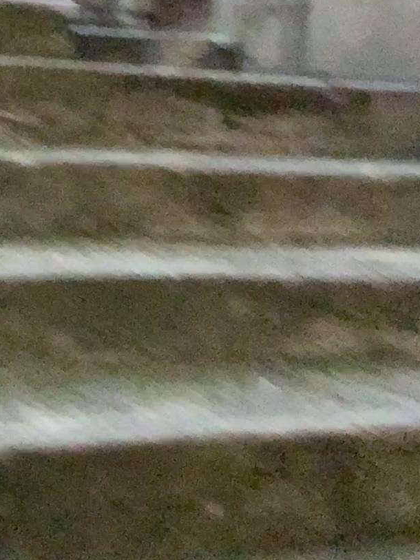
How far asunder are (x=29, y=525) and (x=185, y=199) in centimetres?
76

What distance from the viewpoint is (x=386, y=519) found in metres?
1.54

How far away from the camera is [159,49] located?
2.41m

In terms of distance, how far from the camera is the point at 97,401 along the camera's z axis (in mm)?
1532

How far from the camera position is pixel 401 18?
285 cm

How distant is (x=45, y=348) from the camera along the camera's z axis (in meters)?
1.69

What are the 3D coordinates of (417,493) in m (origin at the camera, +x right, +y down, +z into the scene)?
(0.28, 0.28, 1.56)

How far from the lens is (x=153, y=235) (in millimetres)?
1886

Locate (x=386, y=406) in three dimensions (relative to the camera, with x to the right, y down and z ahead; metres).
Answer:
(0.26, 0.19, 1.73)

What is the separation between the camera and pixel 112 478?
1425mm

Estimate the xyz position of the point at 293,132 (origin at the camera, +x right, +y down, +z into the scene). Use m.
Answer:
(0.18, -0.31, 2.31)

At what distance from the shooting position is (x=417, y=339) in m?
2.02

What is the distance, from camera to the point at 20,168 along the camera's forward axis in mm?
1892
